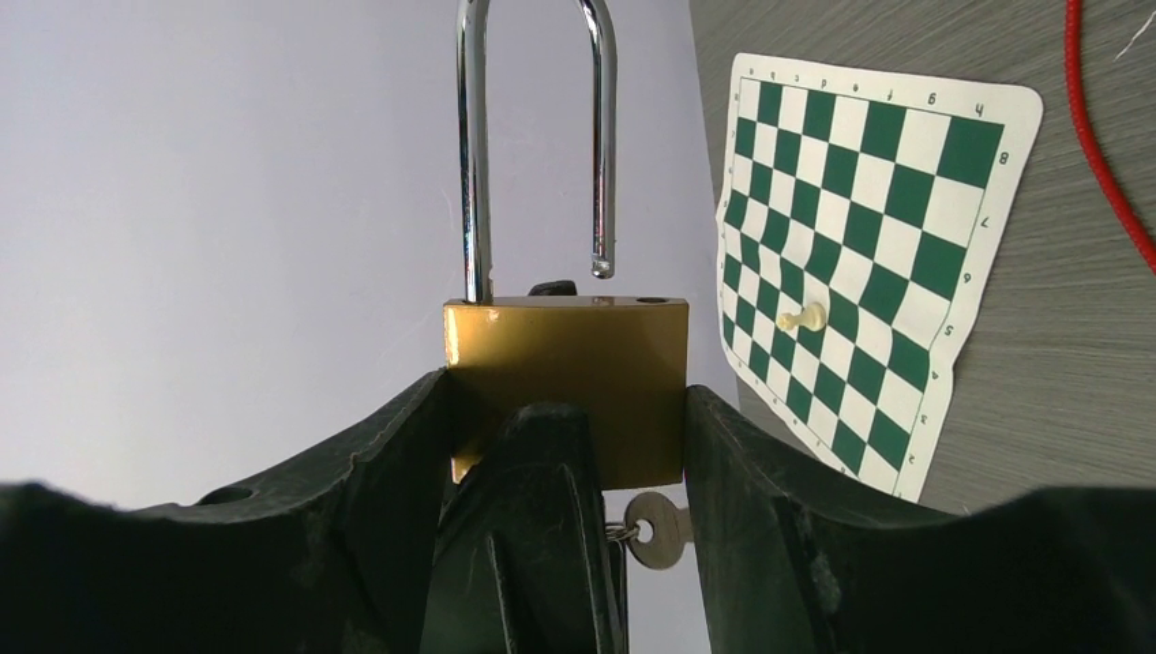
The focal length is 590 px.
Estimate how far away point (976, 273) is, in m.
0.359
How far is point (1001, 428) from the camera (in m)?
0.360
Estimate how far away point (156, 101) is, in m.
0.600
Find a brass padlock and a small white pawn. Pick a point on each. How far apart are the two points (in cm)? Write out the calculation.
Brass padlock: pixel (566, 354), depth ≈ 13.5 cm
Small white pawn: pixel (802, 318), depth ≈ 51.6 cm
Offset across the image ≈ 19.8 cm
Depth offset = 51.6 - 13.5 = 38.1 cm
Total distance = sqrt(offset across the image^2 + depth offset^2) = sqrt(19.8^2 + 38.1^2) = 42.9 cm
